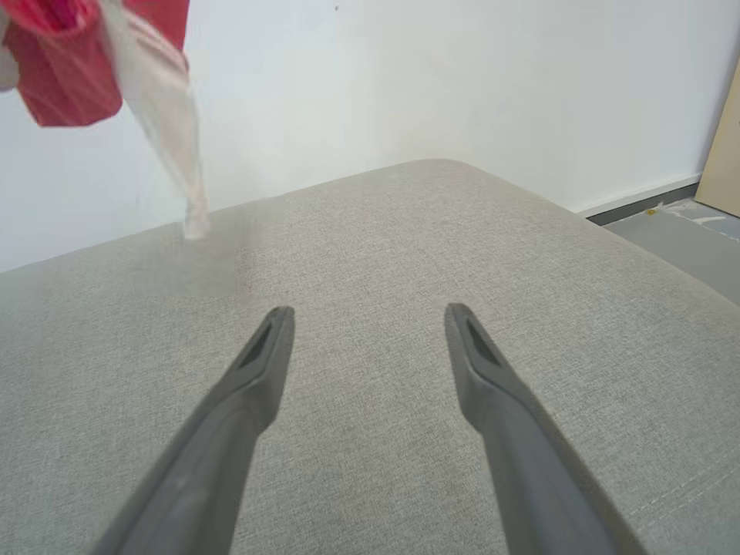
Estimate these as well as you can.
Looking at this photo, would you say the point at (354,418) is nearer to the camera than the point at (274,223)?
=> Yes.
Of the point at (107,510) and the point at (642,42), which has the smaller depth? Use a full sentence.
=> Of the point at (107,510) and the point at (642,42), nearest the camera position is the point at (107,510).
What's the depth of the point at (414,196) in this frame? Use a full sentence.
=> The camera is separated from the point at (414,196) by 443 millimeters.
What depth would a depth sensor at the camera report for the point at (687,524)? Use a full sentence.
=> Along the camera's viewing axis, the point at (687,524) is 161 millimeters out.
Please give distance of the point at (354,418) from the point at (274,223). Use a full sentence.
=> As the crow flies, the point at (354,418) to the point at (274,223) is 272 millimeters.
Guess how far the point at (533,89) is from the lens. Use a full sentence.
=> The camera is separated from the point at (533,89) by 764 millimeters.
